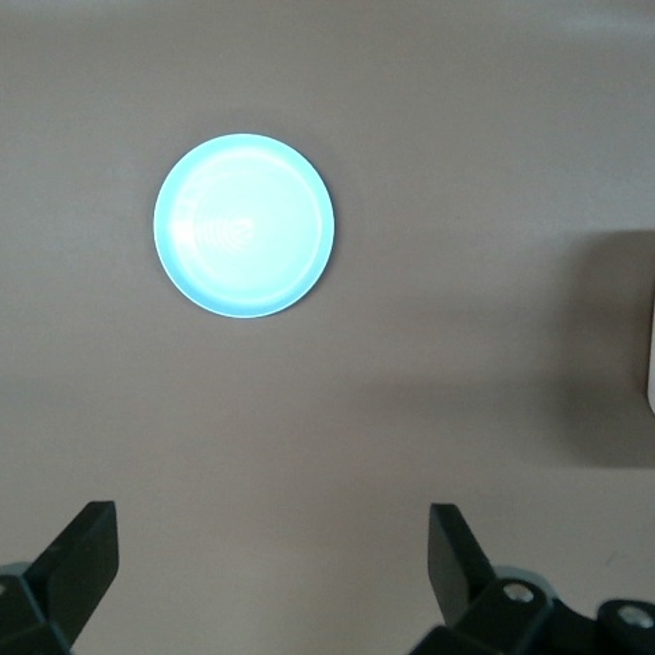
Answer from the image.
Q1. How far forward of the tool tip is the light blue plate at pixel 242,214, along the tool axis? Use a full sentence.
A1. Depth-wise, along the approach, the light blue plate at pixel 242,214 lies in front of the fingers by 40.1 cm.

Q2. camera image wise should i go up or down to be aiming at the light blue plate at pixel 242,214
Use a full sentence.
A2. As shown by the wrist cam, the gripper reaches the light blue plate at pixel 242,214 in aim by moving up.

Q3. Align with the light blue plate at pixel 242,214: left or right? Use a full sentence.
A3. In the photo, the light blue plate at pixel 242,214 is found to the left of the gripper.

